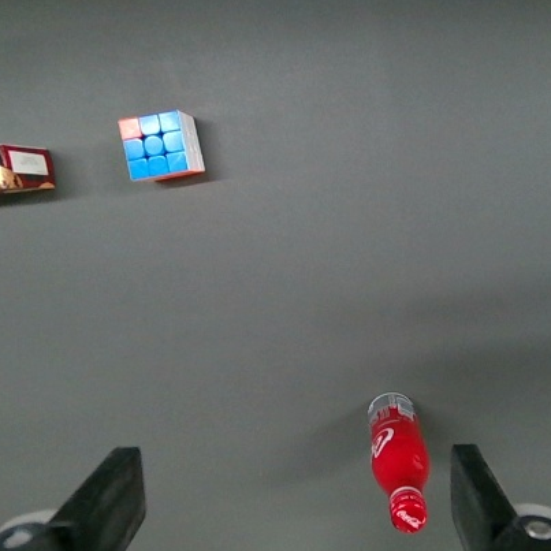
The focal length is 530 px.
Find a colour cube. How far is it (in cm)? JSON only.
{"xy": [162, 148], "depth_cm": 48.1}
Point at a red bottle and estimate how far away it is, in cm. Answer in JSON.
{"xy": [399, 455], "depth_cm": 46.3}
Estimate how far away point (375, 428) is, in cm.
52.3
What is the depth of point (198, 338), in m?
0.570
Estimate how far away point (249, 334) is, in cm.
56.8
